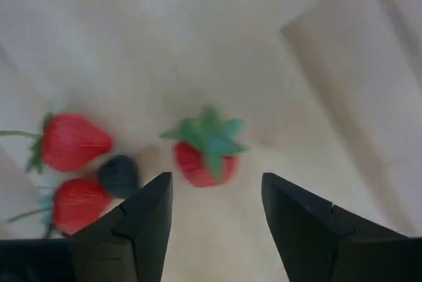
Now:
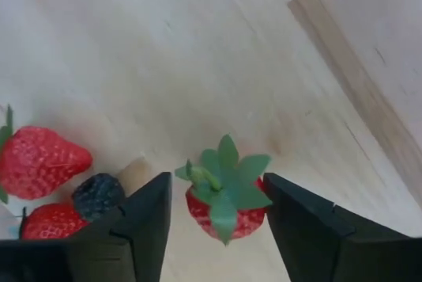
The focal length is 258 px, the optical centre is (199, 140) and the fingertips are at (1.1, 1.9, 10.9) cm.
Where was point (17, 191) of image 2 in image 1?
[57, 163]
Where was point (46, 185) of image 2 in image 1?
[79, 160]
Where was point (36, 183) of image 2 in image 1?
[71, 158]
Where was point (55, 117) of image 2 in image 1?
[85, 106]
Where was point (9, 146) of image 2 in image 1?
[52, 128]
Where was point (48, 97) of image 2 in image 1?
[80, 89]
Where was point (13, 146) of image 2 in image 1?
[54, 129]
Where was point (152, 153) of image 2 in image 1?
[162, 140]
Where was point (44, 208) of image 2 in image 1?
[73, 182]
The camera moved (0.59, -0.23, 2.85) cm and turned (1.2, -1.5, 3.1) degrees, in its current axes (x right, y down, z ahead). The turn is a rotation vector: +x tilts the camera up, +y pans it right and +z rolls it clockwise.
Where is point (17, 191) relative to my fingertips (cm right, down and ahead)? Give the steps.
In image 1: (57, 163)
Lens distortion: small
Without the rotation = (57, 163) rotated by (-1.2, 1.5, -3.1) degrees = (67, 175)
Parallax in x = 67 - 17 = 50 px
Pixels from centre = 67 - 199 = -132 px
Depth = (focal length * move right - pixels from centre * move ahead) / parallax = (258 * 0.59 - (-132) * 2.85) / 50 = (152.22 - (-376.2)) / 50 = 528.42 / 50 = 10.6 cm
Right of the camera = (x - centre x) * depth / focal length = (17 - 199) * 10.6 / 258 = -7.5 cm
Down from the camera = (y - centre y) * depth / focal length = (191 - 140) * 10.6 / 258 = 2.1 cm
From the fingertips = (right, down, depth) - fingertips = (-7.5, 2.1, 10.6) - (1.1, 1.9, 10.9) = (-8.6, 0.2, -0.3) cm
Between the fingers? no
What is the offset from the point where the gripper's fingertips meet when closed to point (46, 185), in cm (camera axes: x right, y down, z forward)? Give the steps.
In image 1: (79, 160)
Lens distortion: small
Without the rotation = (79, 160) rotated by (-1.2, 1.5, -3.1) degrees = (88, 171)
Parallax in x = 88 - 46 = 42 px
Pixels from centre = 88 - 199 = -111 px
Depth = (focal length * move right - pixels from centre * move ahead) / parallax = (258 * 0.59 - (-111) * 2.85) / 42 = (152.22 - (-316.35)) / 42 = 468.57 / 42 = 11.2 cm
Right of the camera = (x - centre x) * depth / focal length = (46 - 199) * 11.2 / 258 = -6.6 cm
Down from the camera = (y - centre y) * depth / focal length = (185 - 140) * 11.2 / 258 = 2.0 cm
From the fingertips = (right, down, depth) - fingertips = (-6.6, 2.0, 11.2) - (1.1, 1.9, 10.9) = (-7.7, 0.1, 0.3) cm
Between the fingers? no
